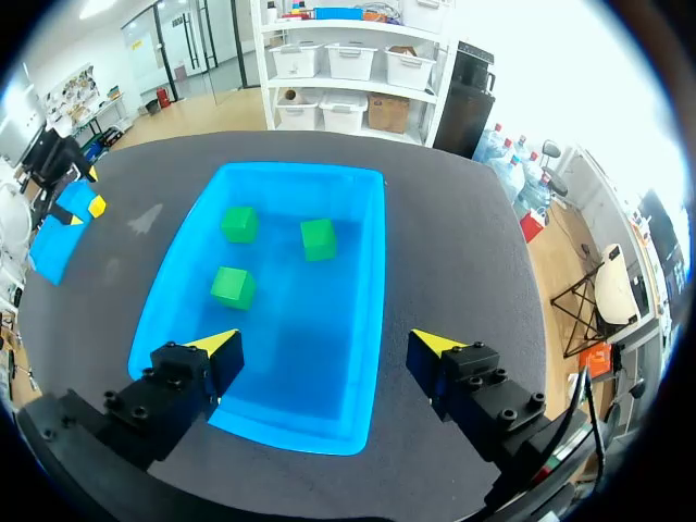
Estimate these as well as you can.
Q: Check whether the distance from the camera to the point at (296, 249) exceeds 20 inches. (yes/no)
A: no
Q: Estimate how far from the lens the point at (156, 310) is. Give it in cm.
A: It's 13.8 centimeters away.
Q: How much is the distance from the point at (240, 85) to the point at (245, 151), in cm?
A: About 322.7 centimeters.
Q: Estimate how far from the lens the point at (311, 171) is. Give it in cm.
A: It's 21.1 centimeters away.
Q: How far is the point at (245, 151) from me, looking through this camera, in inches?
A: Estimated at 13.9 inches.
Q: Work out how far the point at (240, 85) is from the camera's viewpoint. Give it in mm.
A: It's 2398 millimeters away.
